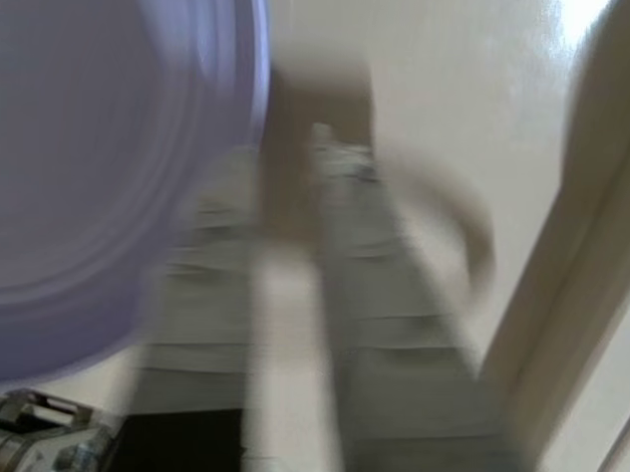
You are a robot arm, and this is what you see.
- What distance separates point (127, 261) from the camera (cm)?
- 16.9 centimeters.
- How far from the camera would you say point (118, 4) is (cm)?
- 15.0 centimeters.
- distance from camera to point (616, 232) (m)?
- 0.154 meters.
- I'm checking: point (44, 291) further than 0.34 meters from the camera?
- No.
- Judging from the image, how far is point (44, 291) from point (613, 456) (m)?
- 0.155 meters.
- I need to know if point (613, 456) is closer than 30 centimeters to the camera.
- Yes.
